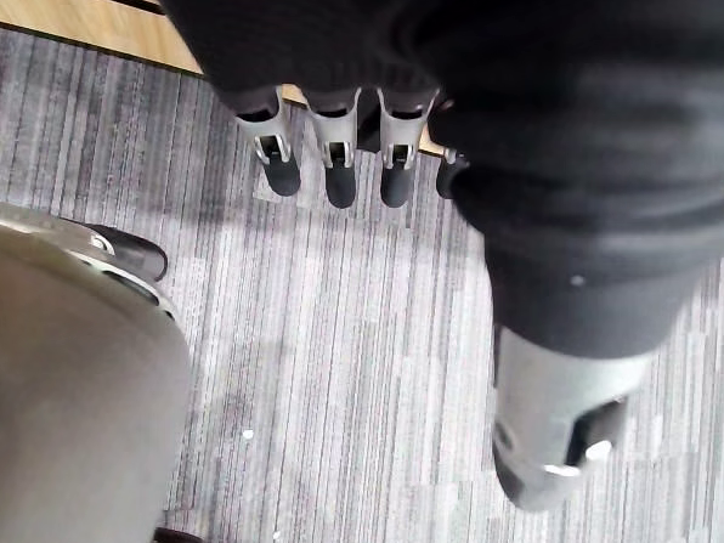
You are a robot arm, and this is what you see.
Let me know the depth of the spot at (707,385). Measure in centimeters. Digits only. 91.1
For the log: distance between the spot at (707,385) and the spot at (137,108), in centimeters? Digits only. 138.3
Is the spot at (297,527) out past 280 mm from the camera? yep
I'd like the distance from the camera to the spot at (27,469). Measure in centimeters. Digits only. 9.6
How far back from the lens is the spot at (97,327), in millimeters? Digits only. 147
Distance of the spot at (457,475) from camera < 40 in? yep
